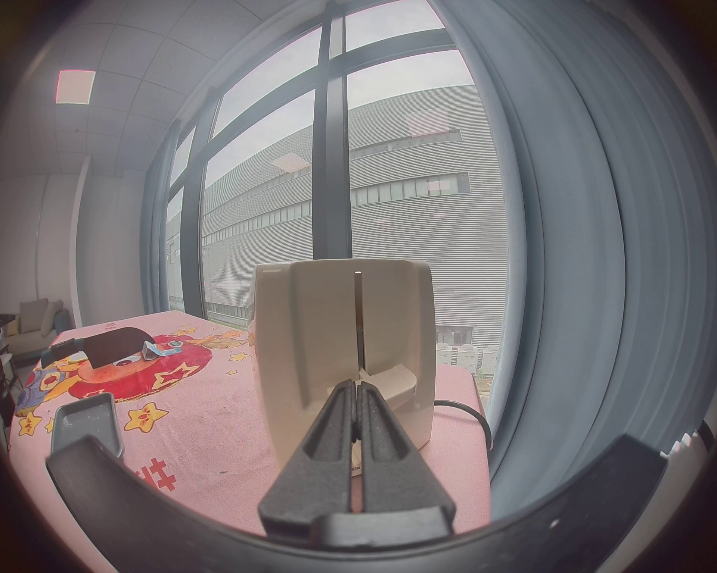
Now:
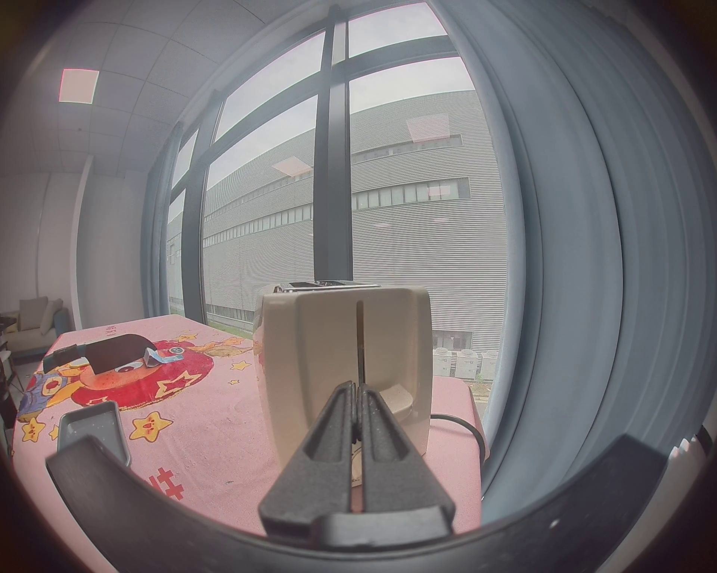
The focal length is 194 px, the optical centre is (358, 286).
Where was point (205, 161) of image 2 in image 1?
[203, 159]
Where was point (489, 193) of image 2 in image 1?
[489, 188]
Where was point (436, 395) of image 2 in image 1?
[440, 382]
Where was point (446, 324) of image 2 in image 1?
[446, 320]
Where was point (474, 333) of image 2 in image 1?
[474, 328]
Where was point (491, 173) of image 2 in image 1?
[491, 168]
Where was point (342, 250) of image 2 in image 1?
[342, 246]
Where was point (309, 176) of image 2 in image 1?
[307, 172]
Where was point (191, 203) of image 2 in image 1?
[189, 201]
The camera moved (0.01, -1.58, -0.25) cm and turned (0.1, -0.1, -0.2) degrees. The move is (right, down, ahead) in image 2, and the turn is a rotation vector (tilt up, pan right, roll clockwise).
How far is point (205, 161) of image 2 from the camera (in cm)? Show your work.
In image 1: (203, 159)
Lens distortion: too large to triangulate
Depth ≈ 129.9 cm
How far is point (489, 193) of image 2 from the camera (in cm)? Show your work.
In image 1: (489, 188)
Lens distortion: too large to triangulate
Depth ≈ 46.5 cm
